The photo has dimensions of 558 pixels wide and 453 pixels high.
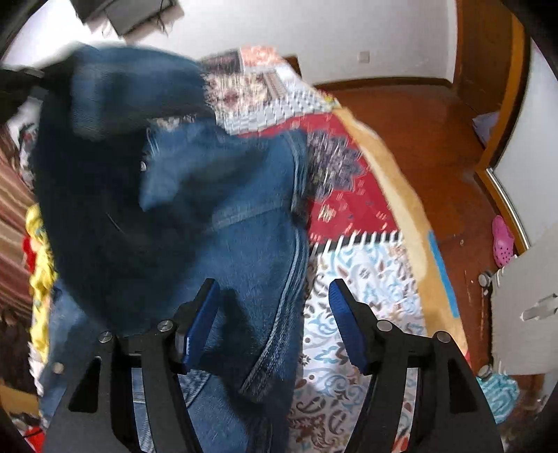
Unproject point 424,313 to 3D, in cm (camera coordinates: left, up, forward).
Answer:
(-12.8, -6.8, 13.5)

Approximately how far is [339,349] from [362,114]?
1369mm

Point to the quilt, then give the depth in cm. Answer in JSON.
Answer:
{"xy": [349, 209], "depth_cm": 18.2}

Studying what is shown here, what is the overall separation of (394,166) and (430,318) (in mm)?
192

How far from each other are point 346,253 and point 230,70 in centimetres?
60.1

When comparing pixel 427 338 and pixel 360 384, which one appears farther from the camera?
pixel 360 384

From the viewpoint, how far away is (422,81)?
1.144 m

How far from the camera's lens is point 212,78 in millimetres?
456

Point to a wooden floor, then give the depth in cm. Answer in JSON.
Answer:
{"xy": [419, 115], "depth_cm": 99.9}

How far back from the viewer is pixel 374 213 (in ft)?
0.587

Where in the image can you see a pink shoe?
[502,240]

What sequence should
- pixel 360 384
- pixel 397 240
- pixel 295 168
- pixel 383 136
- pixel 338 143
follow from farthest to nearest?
pixel 383 136 > pixel 338 143 > pixel 295 168 > pixel 397 240 > pixel 360 384

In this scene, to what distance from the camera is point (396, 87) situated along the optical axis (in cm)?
120.1

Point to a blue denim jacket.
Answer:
(223, 216)

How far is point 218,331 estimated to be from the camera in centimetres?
12.2

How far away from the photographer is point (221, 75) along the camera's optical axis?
0.463 meters

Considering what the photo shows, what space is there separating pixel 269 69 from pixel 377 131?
0.798 metres

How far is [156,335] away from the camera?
66 millimetres

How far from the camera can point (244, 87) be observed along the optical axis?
438mm

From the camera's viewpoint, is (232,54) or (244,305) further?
(232,54)

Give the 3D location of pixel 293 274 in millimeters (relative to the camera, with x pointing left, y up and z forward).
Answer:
(-15, -29, 143)
